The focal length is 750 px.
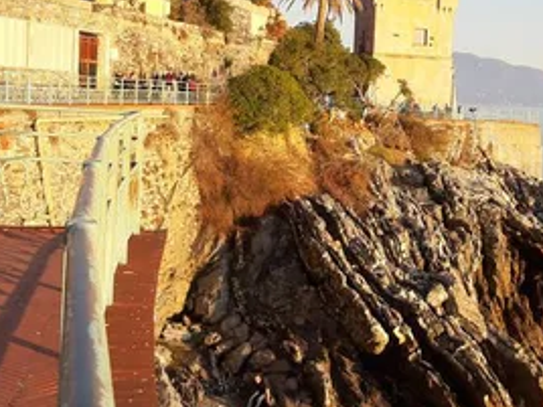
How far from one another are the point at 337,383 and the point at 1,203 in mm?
9335

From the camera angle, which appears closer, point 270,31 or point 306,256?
point 306,256

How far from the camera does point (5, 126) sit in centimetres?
1737

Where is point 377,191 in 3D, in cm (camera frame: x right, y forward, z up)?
(407, 2820, 46)

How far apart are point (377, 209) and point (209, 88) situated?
808cm

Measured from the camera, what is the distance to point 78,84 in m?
27.8

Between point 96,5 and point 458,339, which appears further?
point 96,5

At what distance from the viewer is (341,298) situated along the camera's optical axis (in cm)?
2134

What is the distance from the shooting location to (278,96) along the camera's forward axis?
27769mm

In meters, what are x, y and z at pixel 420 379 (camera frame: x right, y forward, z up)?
(3.88, 19.41, -4.54)

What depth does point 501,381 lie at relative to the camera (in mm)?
19711

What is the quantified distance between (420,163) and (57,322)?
29.2m

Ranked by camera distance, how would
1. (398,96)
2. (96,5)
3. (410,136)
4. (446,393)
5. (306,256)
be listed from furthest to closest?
(398,96), (410,136), (96,5), (306,256), (446,393)

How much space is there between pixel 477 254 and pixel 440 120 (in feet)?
48.4

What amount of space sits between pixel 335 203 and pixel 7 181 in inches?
443

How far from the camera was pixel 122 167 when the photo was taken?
711cm

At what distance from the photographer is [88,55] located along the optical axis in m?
29.7

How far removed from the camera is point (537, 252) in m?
30.5

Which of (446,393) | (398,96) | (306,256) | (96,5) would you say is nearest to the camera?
(446,393)

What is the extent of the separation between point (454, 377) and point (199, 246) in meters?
10.1

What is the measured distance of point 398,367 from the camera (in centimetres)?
2013

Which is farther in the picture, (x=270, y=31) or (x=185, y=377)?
(x=270, y=31)

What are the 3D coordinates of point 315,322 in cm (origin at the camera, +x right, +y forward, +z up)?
(132, 2189, -340)
